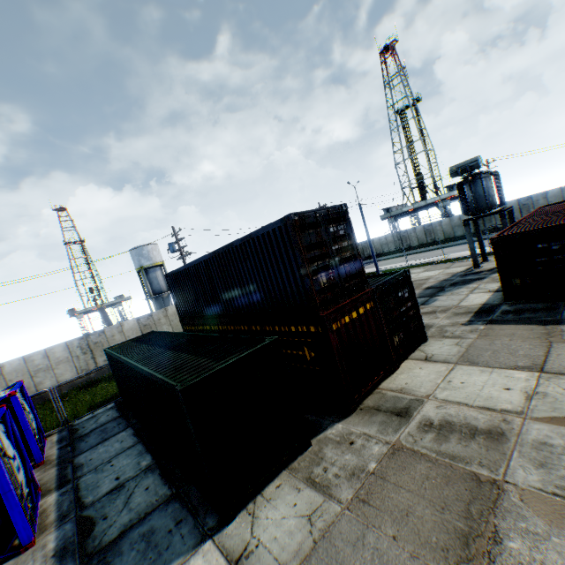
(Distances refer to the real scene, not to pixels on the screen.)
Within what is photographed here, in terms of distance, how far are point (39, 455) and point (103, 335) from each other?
41.9 feet

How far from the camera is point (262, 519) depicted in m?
5.66

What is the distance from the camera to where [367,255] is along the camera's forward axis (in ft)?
164

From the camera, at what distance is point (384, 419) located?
24.6 feet

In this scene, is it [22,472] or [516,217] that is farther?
[516,217]

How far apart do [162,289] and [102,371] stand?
21.8m

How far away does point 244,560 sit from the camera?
4.98m

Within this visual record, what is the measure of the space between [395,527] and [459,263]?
78.7 feet

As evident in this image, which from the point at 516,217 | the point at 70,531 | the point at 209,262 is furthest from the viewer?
the point at 516,217

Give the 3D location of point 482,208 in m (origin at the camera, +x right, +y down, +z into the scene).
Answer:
(13.46, -4.96, 19.02)

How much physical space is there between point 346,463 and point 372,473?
0.66 meters

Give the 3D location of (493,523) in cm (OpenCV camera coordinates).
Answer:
(328, 374, 439)

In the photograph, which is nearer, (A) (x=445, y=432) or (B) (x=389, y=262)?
(A) (x=445, y=432)

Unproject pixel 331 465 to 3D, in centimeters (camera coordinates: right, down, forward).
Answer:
(113, 421, 649)

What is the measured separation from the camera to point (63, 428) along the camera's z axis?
1392 cm

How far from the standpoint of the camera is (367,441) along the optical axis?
22.6 feet

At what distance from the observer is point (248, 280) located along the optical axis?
10523 mm

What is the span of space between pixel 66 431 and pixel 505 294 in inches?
843

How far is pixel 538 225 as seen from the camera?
41.3 ft

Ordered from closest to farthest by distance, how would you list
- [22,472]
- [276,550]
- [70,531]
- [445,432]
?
[276,550]
[445,432]
[70,531]
[22,472]

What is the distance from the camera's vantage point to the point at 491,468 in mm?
5273

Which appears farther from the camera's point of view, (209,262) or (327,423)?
(209,262)

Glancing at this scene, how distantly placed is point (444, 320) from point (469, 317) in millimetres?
961
